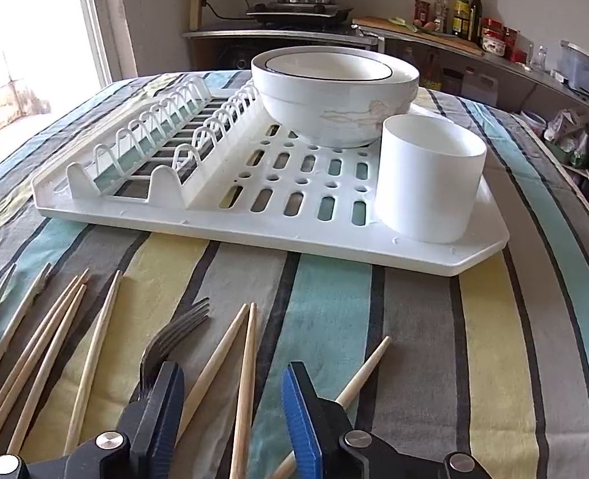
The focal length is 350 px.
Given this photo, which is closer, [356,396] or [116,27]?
[356,396]

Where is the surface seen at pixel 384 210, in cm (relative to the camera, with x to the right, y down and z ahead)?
(5.8, -2.0, 22.3)

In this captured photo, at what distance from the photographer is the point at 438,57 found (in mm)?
1214

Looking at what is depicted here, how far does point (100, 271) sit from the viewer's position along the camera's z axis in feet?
0.65

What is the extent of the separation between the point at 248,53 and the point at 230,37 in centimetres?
16.5

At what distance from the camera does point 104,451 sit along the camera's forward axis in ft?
0.20

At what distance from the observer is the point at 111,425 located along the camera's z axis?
126 millimetres

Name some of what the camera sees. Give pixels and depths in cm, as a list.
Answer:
- drying rack [290,238]: 20.1 cm
- fork [170,342]: 16.3 cm
- chopsticks [241,416]: 13.2 cm
- bowl [336,95]: 25.3 cm

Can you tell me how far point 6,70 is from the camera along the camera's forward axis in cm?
226.0

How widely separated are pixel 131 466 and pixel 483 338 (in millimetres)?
183

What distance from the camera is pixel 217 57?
1.37 m

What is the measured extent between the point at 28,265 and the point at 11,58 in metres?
3.36

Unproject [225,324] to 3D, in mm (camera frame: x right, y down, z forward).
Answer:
(-35, 43, 174)

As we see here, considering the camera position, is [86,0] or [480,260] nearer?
[480,260]

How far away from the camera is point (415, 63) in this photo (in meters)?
1.25

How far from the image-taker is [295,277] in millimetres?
200

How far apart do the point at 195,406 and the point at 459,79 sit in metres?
1.53

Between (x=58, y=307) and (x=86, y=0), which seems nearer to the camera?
(x=58, y=307)
